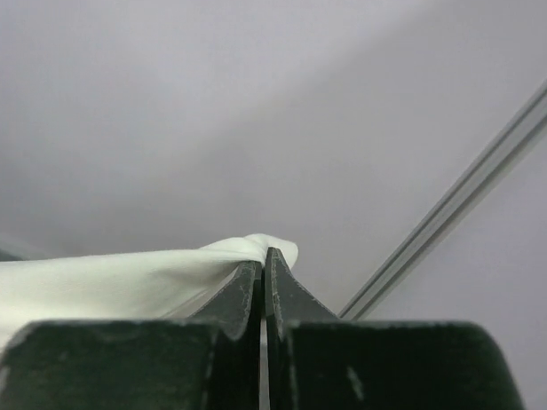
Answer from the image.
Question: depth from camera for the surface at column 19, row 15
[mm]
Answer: 424 millimeters

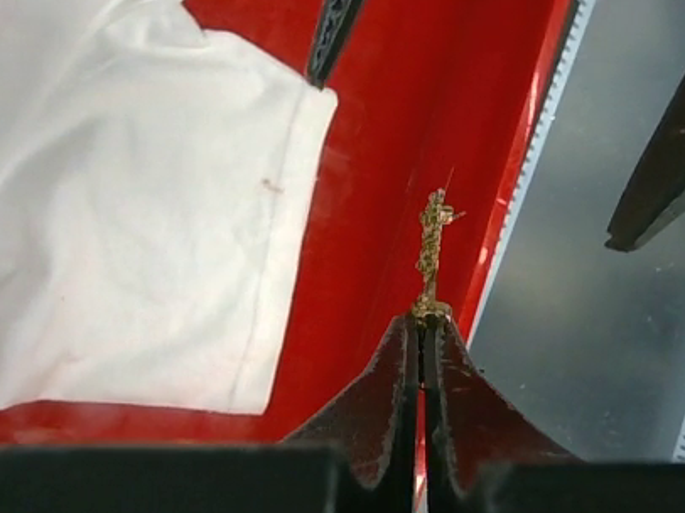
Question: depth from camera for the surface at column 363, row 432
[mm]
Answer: 83 millimeters

